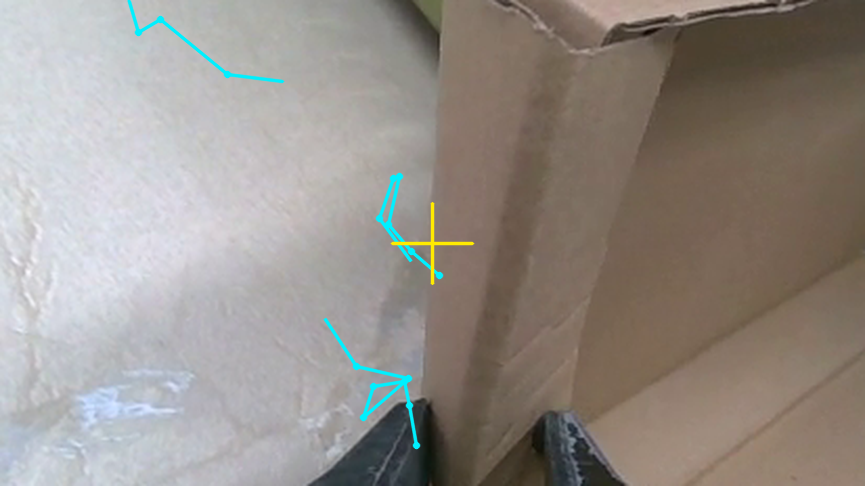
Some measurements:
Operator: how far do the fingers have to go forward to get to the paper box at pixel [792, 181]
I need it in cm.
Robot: 7.8 cm
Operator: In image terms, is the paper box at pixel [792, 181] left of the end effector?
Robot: no
